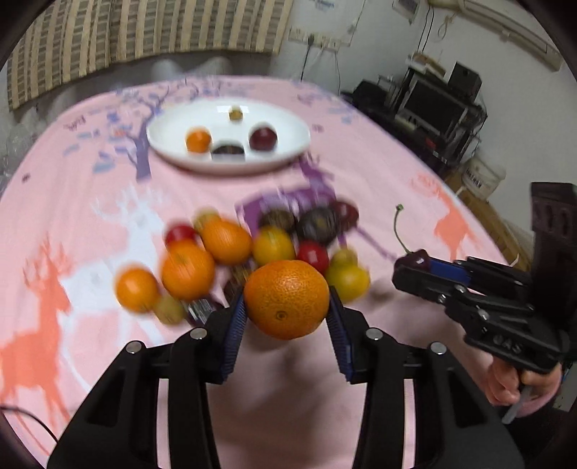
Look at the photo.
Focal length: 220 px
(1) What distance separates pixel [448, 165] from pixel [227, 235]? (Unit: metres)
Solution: 1.158 m
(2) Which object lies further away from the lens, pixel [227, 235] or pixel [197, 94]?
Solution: Pixel [197, 94]
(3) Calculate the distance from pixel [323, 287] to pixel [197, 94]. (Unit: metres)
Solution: 0.546 m
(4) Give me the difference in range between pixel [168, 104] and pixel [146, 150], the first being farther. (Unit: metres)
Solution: 0.108 m
